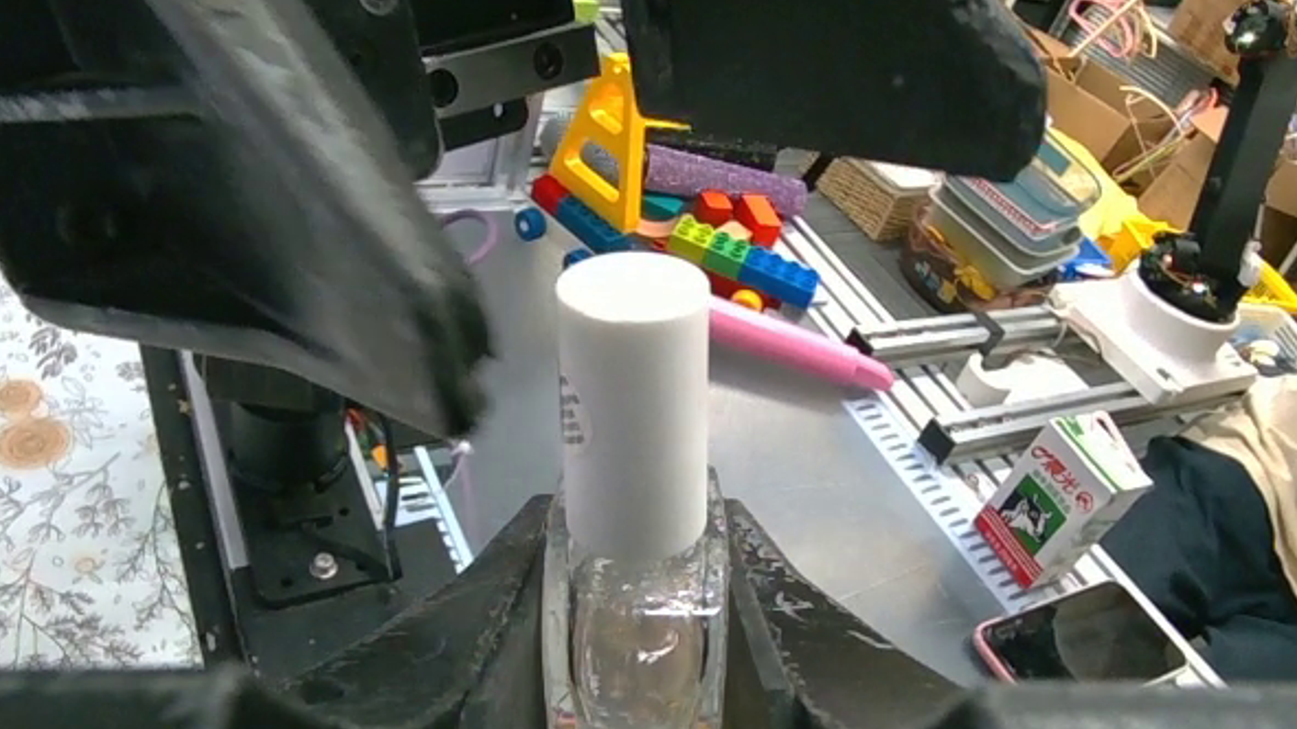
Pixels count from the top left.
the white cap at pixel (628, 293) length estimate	3.2 centimeters
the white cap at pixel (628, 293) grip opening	1.5 centimeters
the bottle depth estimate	10.2 centimeters
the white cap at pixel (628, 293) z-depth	9.1 centimeters
